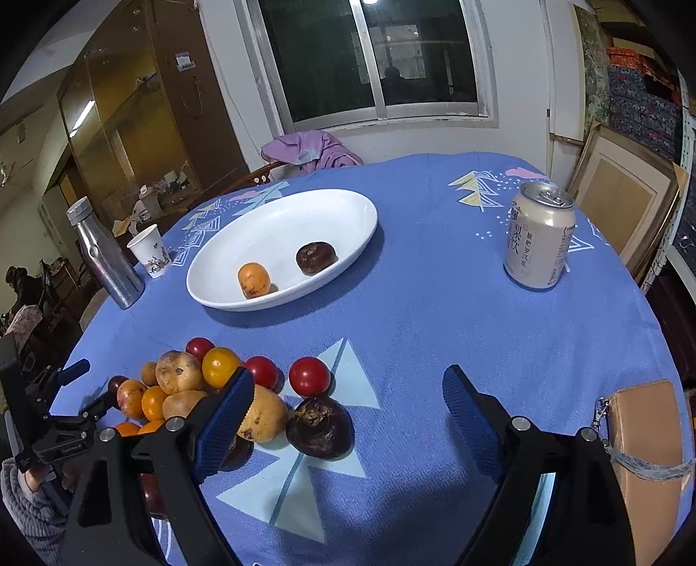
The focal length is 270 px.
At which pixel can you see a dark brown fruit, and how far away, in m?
(320,429), 0.154 m

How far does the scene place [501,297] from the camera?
0.22 metres

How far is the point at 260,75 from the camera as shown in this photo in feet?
3.33

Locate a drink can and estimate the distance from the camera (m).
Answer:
(540, 235), 0.179 m

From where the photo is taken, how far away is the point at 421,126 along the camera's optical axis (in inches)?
42.76

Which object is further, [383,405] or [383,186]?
[383,186]

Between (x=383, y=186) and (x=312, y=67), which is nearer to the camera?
(x=383, y=186)

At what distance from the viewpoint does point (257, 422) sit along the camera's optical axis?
147 mm

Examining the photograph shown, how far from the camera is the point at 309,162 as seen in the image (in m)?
1.02

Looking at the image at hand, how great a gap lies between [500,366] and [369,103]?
1461 millimetres

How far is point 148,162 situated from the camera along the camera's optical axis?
105.0cm

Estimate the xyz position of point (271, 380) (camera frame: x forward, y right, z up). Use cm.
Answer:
(19.3, -6.0, -6.4)

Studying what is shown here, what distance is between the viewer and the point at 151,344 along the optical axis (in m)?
0.28

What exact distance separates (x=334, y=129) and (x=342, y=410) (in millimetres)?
1426

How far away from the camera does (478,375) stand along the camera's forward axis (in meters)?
0.18

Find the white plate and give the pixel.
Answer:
[209,296]

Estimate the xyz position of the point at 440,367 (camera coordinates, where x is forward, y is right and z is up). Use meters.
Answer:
(0.191, 0.069, -0.053)

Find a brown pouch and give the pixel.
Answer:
[648,436]

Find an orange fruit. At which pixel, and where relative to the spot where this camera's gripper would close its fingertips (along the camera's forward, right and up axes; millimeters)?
(253, 280), offset (126, -97, 53)

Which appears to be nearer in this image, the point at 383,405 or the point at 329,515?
the point at 329,515

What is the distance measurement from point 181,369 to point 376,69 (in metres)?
1.47

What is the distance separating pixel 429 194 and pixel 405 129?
98.3 centimetres

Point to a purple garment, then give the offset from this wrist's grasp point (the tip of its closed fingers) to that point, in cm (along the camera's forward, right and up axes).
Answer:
[309,153], offset (86.8, -17.0, 63.6)
